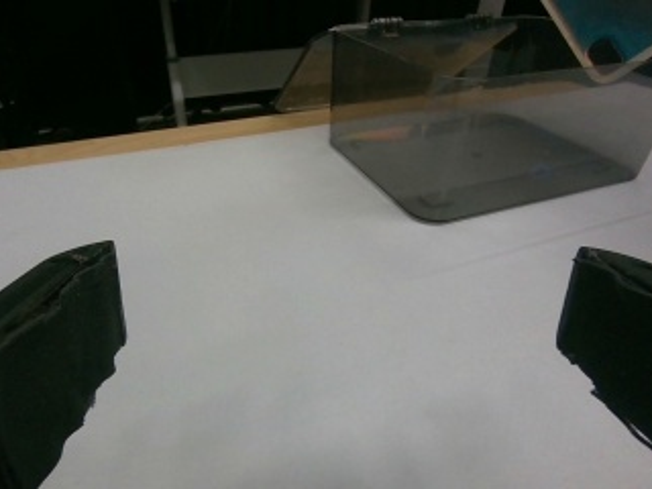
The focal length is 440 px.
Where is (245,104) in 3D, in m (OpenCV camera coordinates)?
(-0.362, -0.625, 1.962)

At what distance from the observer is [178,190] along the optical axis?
334 millimetres

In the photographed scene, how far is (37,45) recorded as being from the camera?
1.44 metres

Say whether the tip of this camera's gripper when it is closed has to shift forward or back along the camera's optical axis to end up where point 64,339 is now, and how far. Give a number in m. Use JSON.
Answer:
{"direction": "back", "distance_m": 0.044}

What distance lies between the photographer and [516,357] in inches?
8.60

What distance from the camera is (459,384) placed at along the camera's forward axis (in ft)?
0.67

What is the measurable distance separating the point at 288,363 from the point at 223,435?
1.74 inches

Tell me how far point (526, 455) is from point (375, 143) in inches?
8.96

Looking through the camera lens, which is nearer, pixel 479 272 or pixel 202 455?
pixel 202 455

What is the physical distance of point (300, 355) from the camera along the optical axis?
0.21 m

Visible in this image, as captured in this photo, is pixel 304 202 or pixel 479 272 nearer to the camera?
pixel 479 272

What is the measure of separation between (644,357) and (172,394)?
173mm

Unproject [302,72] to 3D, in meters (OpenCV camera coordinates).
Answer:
(-0.024, -0.170, 0.435)

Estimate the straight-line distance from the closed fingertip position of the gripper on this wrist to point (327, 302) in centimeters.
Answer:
13.1

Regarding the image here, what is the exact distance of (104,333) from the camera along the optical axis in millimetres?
81

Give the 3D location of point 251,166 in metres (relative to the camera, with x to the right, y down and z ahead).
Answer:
(-0.063, -0.066, 0.371)

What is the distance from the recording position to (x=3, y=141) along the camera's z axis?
1208 millimetres

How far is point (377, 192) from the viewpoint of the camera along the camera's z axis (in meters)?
0.34

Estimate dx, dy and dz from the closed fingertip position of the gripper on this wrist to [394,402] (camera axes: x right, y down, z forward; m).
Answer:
(0.027, 0.061, 0.080)

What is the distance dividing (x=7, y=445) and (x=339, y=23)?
6.453 feet

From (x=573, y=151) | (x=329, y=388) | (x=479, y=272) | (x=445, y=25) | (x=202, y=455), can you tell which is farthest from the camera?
(x=445, y=25)

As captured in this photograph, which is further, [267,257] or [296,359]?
[267,257]

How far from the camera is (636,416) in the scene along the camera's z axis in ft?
0.24

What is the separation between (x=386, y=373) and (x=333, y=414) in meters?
0.03

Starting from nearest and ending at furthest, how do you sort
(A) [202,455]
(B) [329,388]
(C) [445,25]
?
(A) [202,455] < (B) [329,388] < (C) [445,25]

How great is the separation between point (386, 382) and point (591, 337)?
0.423ft

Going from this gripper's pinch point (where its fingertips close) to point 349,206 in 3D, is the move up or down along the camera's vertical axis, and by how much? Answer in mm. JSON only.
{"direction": "up", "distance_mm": 35}
